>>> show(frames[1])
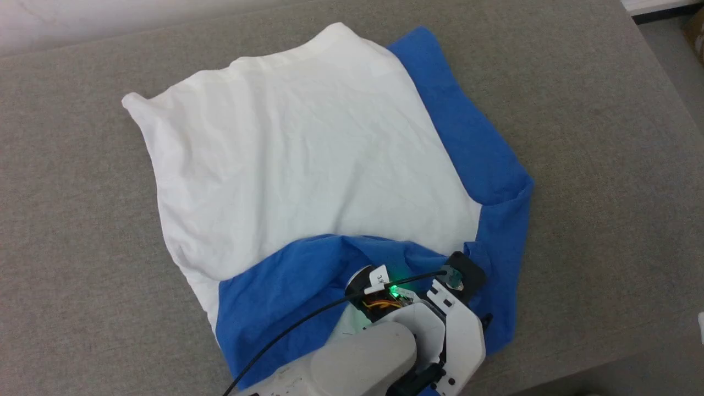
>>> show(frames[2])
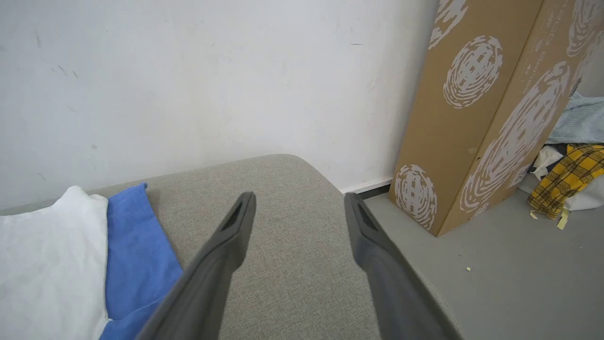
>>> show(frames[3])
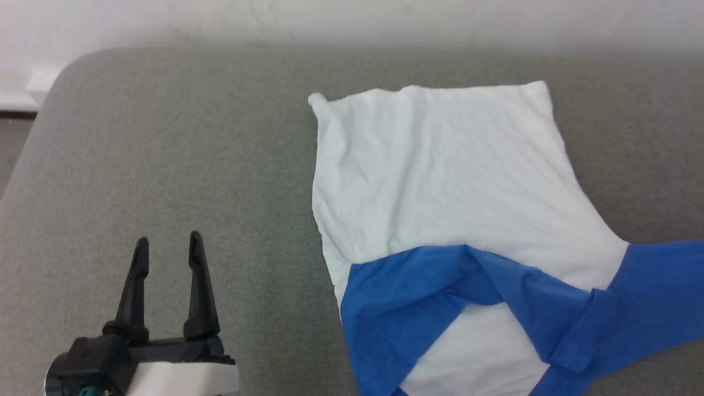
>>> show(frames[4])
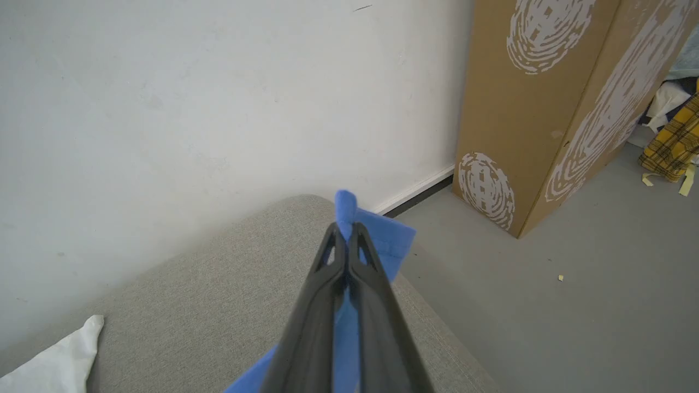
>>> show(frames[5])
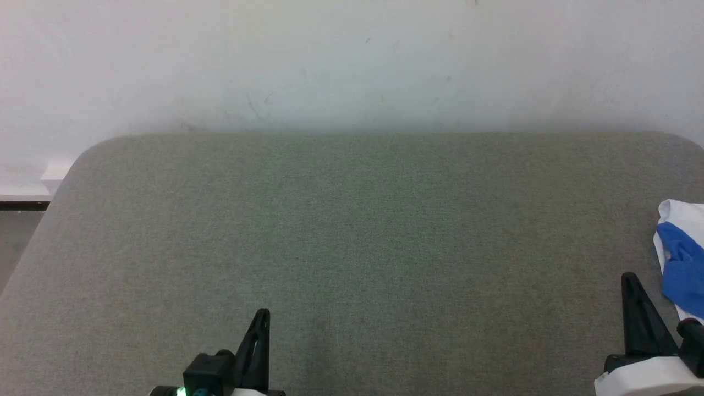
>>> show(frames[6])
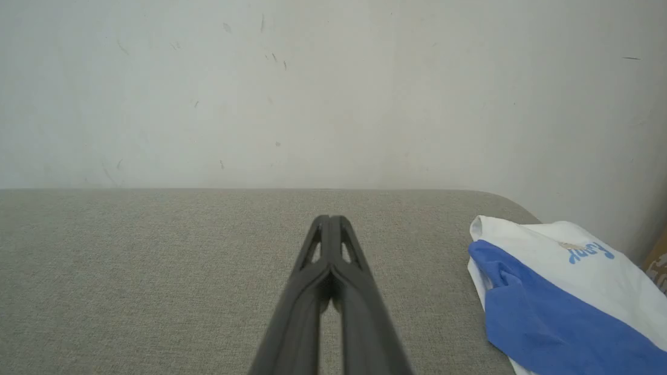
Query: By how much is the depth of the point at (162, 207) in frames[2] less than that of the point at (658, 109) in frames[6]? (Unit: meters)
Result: 0.197 m
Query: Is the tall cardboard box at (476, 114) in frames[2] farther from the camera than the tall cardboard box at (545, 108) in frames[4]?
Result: yes
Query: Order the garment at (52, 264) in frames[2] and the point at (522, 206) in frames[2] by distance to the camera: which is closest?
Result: the garment at (52, 264) in frames[2]
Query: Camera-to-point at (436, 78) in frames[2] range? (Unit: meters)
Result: 0.660 m
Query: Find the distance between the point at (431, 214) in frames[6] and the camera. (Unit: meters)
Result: 0.430 m
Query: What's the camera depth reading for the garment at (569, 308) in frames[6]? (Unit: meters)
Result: 0.251 m
